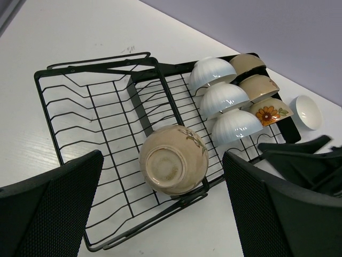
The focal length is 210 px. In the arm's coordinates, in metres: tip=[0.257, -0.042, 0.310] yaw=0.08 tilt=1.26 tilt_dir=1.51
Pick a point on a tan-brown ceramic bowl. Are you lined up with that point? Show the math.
Tan-brown ceramic bowl: at (173, 159)
Where the gripper would land if lowered straight down: (106, 185)
Gap right in the picture ~ 0.070 m
Gap up in the picture ~ 0.028 m
Picture right, in the arm's axes = (cos(yaw), sin(yaw)) = (cos(0.08), sin(0.08)) = (0.997, 0.080)
Picture up, in the arm's axes = (-sin(yaw), cos(yaw)) = (-0.080, 0.997)
Move = gap right * picture right + gap up * picture up = 0.070 * (0.997, 0.080) + 0.028 * (-0.080, 0.997) = (0.068, 0.034) m
Goal = tip + move = (0.257, -0.042) + (0.068, 0.034) = (0.325, -0.008) m
Length of the move = sqrt(0.068**2 + 0.034**2) = 0.076 m
Lined up (within 0.02 m)? 0.076 >= 0.02, so no
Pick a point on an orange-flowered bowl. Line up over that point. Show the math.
Orange-flowered bowl: at (269, 112)
Where the gripper would land if lowered straight down: (106, 185)
Gap right in the picture ~ 0.350 m
Gap up in the picture ~ 0.179 m
Picture right, in the arm's axes = (cos(yaw), sin(yaw)) = (cos(0.08), sin(0.08)) = (0.997, 0.080)
Picture up, in the arm's axes = (-sin(yaw), cos(yaw)) = (-0.080, 0.997)
Move = gap right * picture right + gap up * picture up = 0.350 * (0.997, 0.080) + 0.179 * (-0.080, 0.997) = (0.335, 0.206) m
Goal = tip + move = (0.257, -0.042) + (0.335, 0.206) = (0.592, 0.164) m
Length of the move = sqrt(0.335**2 + 0.206**2) = 0.393 m
Lined up to begin with (within 0.02 m)? 0.393 >= 0.02, so no
